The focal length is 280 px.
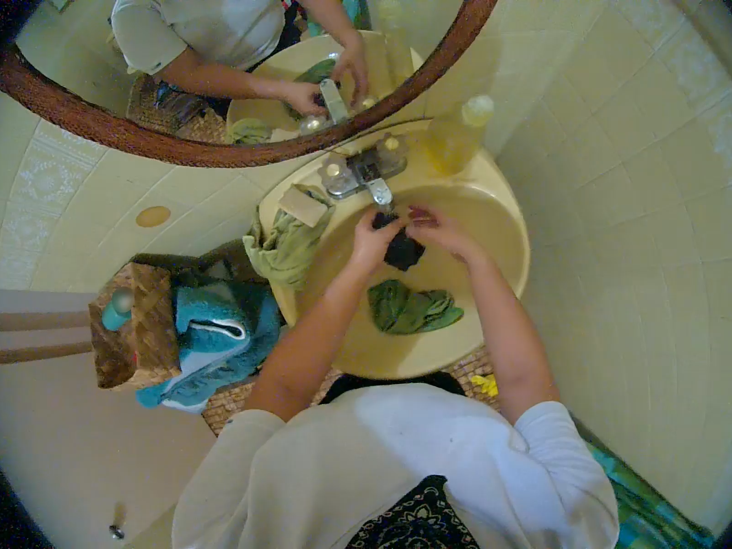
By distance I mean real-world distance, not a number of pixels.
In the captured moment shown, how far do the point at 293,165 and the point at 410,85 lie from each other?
0.238 meters

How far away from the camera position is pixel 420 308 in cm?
53.8

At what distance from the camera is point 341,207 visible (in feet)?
1.593

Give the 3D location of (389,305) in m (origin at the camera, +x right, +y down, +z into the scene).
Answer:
(0.047, 0.061, 0.558)

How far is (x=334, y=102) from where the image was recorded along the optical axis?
0.431 metres

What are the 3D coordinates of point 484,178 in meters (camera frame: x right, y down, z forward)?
(0.221, -0.180, 0.471)

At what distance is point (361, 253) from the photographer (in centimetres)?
43.1

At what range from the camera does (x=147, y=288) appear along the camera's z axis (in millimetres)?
440

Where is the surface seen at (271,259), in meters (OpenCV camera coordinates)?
(-0.150, -0.023, 0.430)

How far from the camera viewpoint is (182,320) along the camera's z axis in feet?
1.623

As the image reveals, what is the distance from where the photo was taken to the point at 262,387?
35.1cm

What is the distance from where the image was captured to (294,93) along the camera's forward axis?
0.459m

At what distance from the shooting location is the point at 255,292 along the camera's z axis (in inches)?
25.14
